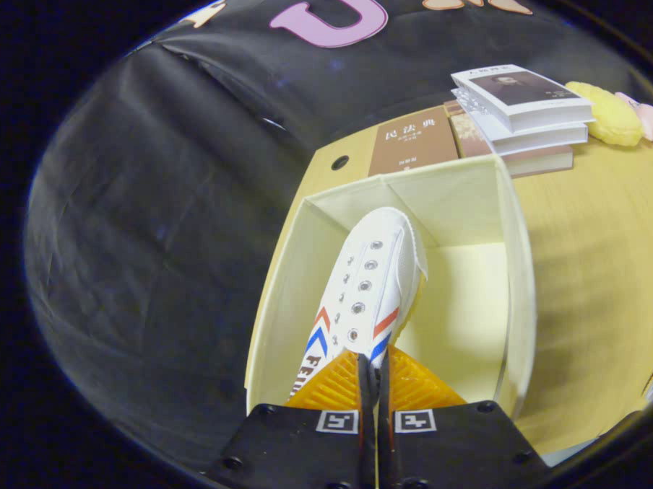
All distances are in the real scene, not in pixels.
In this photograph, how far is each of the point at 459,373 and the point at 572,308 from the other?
0.516ft

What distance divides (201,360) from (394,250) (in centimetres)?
69.3

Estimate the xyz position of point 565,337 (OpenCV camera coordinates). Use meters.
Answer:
(0.245, 0.113, 0.133)

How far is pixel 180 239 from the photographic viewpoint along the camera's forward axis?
1.894ft

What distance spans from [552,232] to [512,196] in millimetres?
194

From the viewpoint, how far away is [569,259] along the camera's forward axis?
0.540 feet

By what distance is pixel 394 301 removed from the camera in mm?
128

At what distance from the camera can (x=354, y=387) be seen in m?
0.090

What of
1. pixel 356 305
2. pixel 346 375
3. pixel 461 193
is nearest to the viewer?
pixel 346 375

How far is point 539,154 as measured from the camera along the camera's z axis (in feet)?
0.674

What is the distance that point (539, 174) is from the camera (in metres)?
0.226

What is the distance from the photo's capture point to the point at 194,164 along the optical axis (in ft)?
1.984

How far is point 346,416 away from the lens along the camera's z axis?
0.061 metres

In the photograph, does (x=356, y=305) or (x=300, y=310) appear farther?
(x=300, y=310)

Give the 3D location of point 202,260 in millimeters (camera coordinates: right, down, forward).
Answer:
(-359, 44, 614)

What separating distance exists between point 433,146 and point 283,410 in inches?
17.03

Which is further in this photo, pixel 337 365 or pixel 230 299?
pixel 230 299

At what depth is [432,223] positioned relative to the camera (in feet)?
0.732

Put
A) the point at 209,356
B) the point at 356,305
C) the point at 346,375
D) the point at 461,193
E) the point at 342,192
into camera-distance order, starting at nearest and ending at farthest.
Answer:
1. the point at 346,375
2. the point at 356,305
3. the point at 461,193
4. the point at 342,192
5. the point at 209,356

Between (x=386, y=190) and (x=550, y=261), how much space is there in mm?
220

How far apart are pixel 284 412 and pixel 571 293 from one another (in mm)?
296

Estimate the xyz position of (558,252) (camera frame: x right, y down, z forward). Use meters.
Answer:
(0.269, 0.006, 0.179)

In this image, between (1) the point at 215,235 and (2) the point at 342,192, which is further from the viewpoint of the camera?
(1) the point at 215,235
